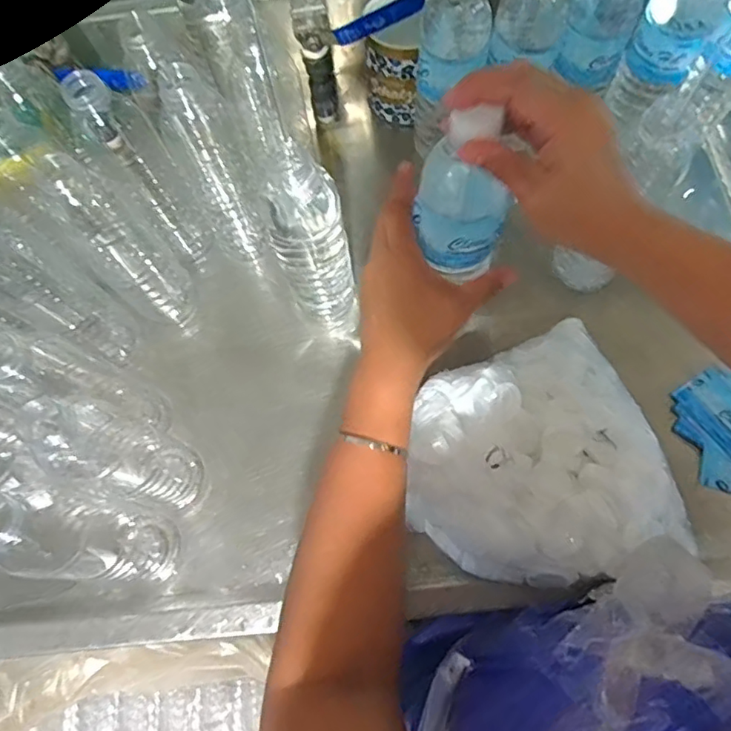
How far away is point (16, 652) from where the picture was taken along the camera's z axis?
0.461 m

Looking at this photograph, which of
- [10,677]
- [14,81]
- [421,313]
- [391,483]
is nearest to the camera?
[391,483]

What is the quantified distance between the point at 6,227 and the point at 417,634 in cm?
54.8

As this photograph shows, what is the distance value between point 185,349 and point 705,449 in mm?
501

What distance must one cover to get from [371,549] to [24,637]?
34.8 centimetres

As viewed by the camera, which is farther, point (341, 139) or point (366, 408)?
point (341, 139)

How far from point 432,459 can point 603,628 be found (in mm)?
187

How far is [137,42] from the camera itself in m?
0.420

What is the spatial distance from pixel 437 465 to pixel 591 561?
5.47 inches

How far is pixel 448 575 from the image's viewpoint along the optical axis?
467 millimetres

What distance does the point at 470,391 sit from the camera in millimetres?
443

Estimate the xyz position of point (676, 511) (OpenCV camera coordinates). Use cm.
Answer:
(24.8, 11.6, 44.0)

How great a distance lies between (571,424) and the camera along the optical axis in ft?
1.455

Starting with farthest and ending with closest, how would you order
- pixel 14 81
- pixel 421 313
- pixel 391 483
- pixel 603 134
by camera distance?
pixel 14 81 > pixel 421 313 > pixel 391 483 > pixel 603 134

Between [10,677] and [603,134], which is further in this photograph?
[10,677]

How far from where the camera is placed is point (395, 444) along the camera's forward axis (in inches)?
14.60

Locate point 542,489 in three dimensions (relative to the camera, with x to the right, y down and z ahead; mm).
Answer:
(138, 97, 432)

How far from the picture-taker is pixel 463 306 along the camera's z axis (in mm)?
399

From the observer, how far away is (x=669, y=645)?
211 mm

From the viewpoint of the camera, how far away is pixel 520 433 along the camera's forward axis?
0.440 metres

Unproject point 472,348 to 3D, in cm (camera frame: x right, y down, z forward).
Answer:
(13.1, -2.1, 67.5)

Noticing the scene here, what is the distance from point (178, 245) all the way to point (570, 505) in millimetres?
447

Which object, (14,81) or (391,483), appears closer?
(391,483)
